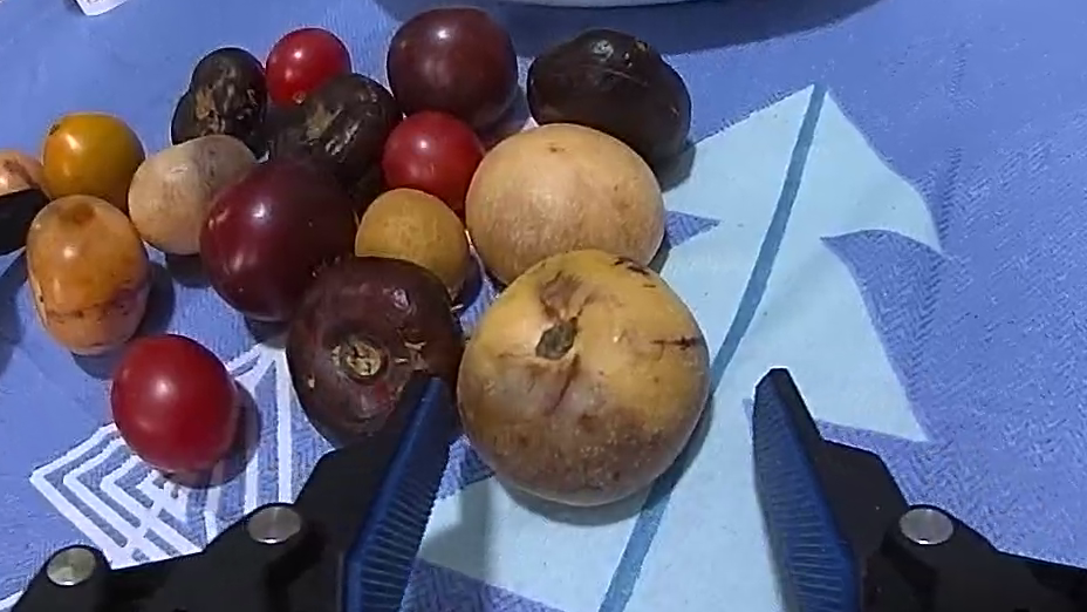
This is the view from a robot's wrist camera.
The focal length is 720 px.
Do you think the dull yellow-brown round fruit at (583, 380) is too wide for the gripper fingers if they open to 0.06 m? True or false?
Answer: false
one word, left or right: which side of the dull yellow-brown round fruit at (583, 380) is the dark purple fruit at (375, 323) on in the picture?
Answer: left
